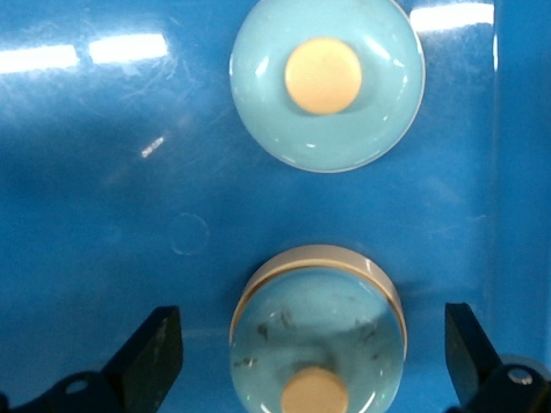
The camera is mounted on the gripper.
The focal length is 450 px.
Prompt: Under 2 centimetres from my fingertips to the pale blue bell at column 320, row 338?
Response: No.

